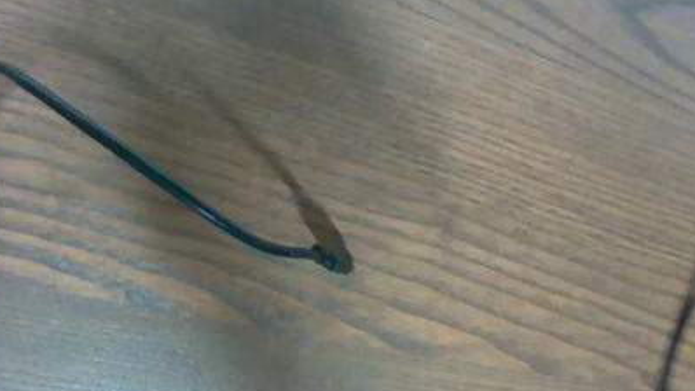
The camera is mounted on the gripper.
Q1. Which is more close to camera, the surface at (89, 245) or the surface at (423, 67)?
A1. surface at (89, 245)

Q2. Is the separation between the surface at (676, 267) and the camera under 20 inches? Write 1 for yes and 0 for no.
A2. 1

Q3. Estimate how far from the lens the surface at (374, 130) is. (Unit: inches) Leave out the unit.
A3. 12.3

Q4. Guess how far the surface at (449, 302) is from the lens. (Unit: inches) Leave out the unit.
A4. 12.0

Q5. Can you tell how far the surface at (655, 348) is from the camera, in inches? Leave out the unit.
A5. 13.4

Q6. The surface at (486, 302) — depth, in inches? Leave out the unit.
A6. 12.3

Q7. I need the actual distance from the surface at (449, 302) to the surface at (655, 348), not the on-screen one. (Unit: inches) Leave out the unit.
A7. 5.8

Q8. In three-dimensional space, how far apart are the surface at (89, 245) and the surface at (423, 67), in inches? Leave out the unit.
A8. 7.8

